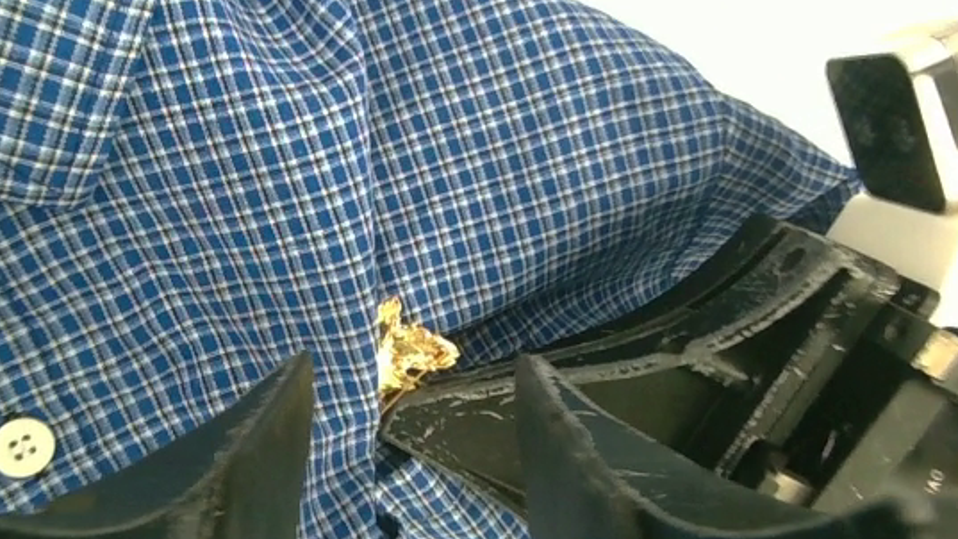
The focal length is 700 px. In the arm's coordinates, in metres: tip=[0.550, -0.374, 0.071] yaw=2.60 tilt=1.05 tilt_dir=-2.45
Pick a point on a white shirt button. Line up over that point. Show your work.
White shirt button: at (18, 445)
Where the gripper would land: (353, 364)
Offset right in the picture ~ -0.073 m
Offset up in the picture ~ -0.017 m
Picture right, in the arm's axes = (cos(yaw), sin(yaw)) = (cos(2.60), sin(2.60)) = (-0.857, 0.516)
Picture up, in the arm's axes = (-sin(yaw), cos(yaw)) = (-0.516, -0.857)
Move = offset right * picture right + offset up * picture up = -0.073 * (-0.857, 0.516) + (-0.017) * (-0.516, -0.857) = (0.071, -0.023) m
Target = tip + move = (0.550, -0.374) + (0.071, -0.023) = (0.621, -0.397) m
Distance to move = sqrt(0.071**2 + (-0.023)**2) = 0.075 m
Lined up before the move (within 0.02 m)? 0.075 >= 0.02, so no
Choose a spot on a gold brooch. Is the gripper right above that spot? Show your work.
Gold brooch: at (411, 347)
Where the gripper would land: (353, 364)
Offset right in the picture ~ 0.019 m
Offset up in the picture ~ 0.005 m
Picture right, in the arm's axes = (cos(yaw), sin(yaw)) = (cos(2.60), sin(2.60)) = (-0.857, 0.516)
Picture up, in the arm's axes = (-sin(yaw), cos(yaw)) = (-0.516, -0.857)
Move = offset right * picture right + offset up * picture up = 0.019 * (-0.857, 0.516) + 0.005 * (-0.516, -0.857) = (-0.019, 0.006) m
Target = tip + move = (0.550, -0.374) + (-0.019, 0.006) = (0.531, -0.368) m
Distance to move = sqrt((-0.019)**2 + 0.006**2) = 0.01992 m
Lined up (within 0.02 m)? 0.01992 < 0.02, so yes
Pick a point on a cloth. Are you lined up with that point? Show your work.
Cloth: at (200, 209)
Where the gripper would land: (353, 364)
Offset right in the picture ~ -0.037 m
Offset up in the picture ~ 0.038 m
Picture right, in the arm's axes = (cos(yaw), sin(yaw)) = (cos(2.60), sin(2.60)) = (-0.857, 0.516)
Picture up, in the arm's axes = (-sin(yaw), cos(yaw)) = (-0.516, -0.857)
Move = offset right * picture right + offset up * picture up = -0.037 * (-0.857, 0.516) + 0.038 * (-0.516, -0.857) = (0.012, -0.052) m
Target = tip + move = (0.550, -0.374) + (0.012, -0.052) = (0.562, -0.426) m
Distance to move = sqrt(0.012**2 + (-0.052)**2) = 0.053 m
Lined up (within 0.02 m)? 0.053 >= 0.02, so no
